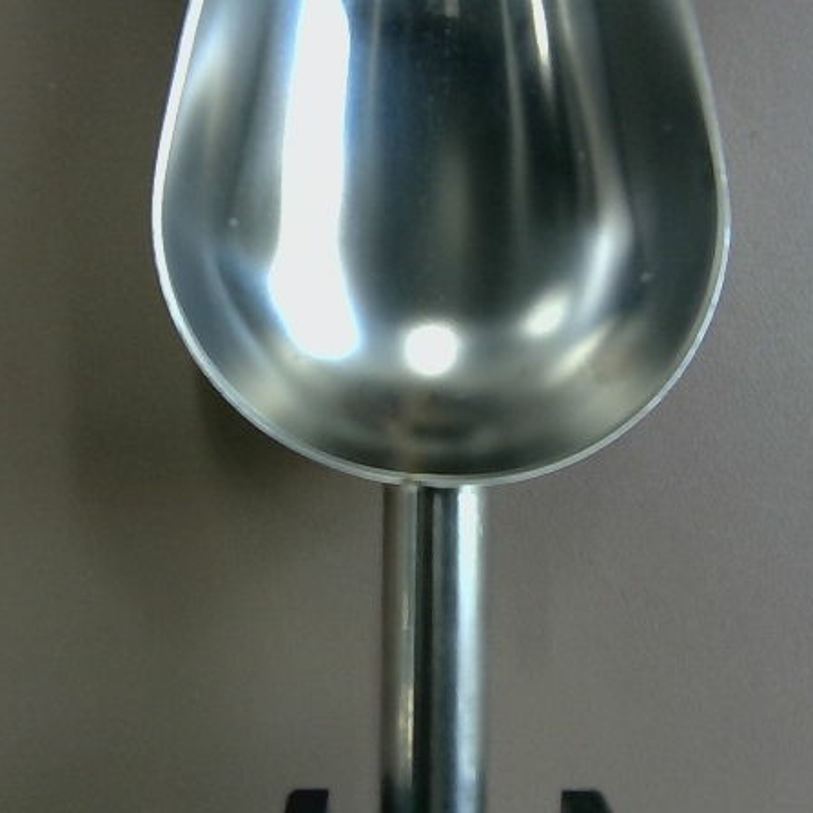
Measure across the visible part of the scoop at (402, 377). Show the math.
Actual size ≈ 7.5 cm
Opposite edges: (209, 377), (675, 377)
Size in pixels = 675 - 209 = 466 px
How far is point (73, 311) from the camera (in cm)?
18.2
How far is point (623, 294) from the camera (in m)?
0.148
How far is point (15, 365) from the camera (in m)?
0.183
